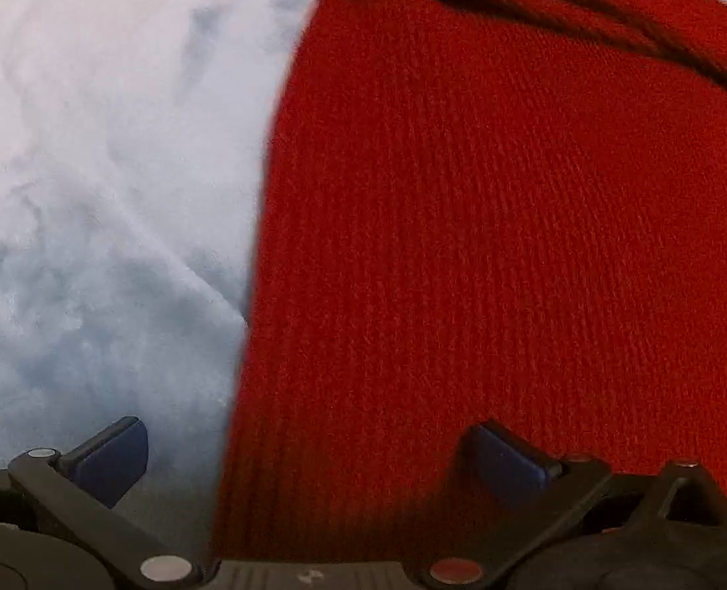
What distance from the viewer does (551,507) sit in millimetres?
77

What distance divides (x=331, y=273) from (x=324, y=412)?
0.05m

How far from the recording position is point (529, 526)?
0.234 feet

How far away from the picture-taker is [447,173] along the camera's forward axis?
190mm

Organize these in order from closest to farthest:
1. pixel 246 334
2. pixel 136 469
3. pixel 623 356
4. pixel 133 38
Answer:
pixel 136 469 → pixel 246 334 → pixel 623 356 → pixel 133 38

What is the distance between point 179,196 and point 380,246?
0.08 metres

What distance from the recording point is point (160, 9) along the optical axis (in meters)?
0.22

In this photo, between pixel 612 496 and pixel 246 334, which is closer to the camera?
pixel 612 496

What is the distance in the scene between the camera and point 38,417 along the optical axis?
130 millimetres

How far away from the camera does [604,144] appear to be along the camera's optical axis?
223mm

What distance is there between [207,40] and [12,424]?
19.4 centimetres

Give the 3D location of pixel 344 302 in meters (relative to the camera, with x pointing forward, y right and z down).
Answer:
(0.160, -0.006, 0.002)

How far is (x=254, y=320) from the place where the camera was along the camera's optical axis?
152mm

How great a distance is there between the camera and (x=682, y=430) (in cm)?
16.6

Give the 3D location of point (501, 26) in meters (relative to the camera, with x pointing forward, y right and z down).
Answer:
(0.249, 0.083, -0.157)

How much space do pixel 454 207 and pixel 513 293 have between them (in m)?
0.04

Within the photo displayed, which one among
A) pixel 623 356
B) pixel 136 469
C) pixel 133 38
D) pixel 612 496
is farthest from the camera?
pixel 133 38

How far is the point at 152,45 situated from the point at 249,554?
22.7 centimetres

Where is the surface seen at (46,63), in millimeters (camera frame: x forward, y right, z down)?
(192, -158, -121)

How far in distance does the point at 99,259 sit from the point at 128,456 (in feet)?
0.25

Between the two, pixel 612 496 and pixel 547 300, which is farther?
pixel 547 300

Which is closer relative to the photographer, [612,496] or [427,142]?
[612,496]

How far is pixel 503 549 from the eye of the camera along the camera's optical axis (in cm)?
6.5
